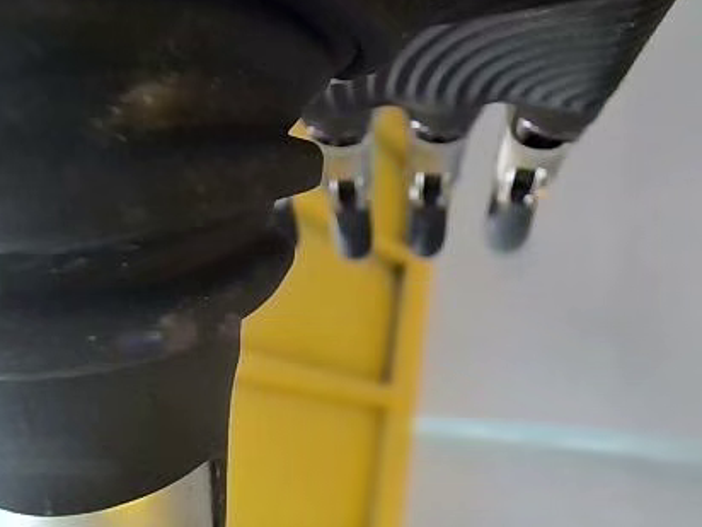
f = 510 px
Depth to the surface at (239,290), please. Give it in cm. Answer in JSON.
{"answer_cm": 6.9}
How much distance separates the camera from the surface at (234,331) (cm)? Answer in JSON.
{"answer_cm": 7.2}
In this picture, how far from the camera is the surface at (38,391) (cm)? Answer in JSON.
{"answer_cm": 6.6}
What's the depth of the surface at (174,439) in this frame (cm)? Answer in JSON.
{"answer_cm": 7.5}
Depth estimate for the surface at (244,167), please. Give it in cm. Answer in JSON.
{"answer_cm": 6.3}
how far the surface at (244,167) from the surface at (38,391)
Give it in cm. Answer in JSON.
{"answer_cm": 4.0}
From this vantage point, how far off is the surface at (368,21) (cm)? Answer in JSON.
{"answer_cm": 6.6}
